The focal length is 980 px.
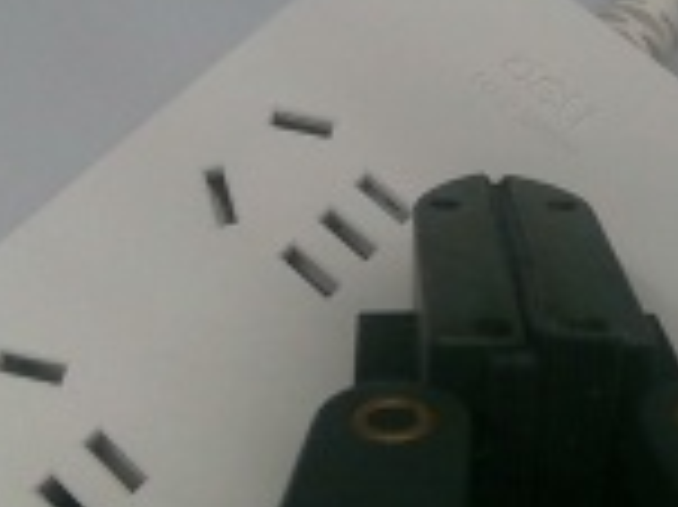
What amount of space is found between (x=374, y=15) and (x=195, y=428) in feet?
0.187

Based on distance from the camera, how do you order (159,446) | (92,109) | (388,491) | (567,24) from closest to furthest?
(388,491), (159,446), (567,24), (92,109)

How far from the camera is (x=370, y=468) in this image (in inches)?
2.64

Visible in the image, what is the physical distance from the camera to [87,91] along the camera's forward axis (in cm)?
15.6

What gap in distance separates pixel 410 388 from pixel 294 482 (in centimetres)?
1.3

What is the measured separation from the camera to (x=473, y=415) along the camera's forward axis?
0.247 ft

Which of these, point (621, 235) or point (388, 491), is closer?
point (388, 491)

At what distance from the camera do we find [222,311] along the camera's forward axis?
110 millimetres

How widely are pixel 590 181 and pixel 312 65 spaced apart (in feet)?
0.123

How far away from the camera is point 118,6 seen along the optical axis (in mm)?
162

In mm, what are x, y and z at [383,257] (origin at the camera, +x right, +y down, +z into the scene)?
(5, 0, 113)

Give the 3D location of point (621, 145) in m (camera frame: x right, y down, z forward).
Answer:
(0.035, -0.013, 0.119)

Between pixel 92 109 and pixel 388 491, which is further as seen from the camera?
pixel 92 109

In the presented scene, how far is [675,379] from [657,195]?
43 mm

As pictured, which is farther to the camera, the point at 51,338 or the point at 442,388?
the point at 51,338

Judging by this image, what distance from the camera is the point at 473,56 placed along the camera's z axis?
0.124 metres

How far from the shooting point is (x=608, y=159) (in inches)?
4.67

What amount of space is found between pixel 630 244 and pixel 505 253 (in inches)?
1.39

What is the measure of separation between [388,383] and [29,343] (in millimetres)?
50

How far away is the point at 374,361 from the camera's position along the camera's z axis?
87mm

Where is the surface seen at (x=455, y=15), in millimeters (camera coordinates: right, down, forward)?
(15, -31, 126)

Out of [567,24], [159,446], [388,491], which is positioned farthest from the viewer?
[567,24]

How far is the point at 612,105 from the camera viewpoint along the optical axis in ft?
0.398
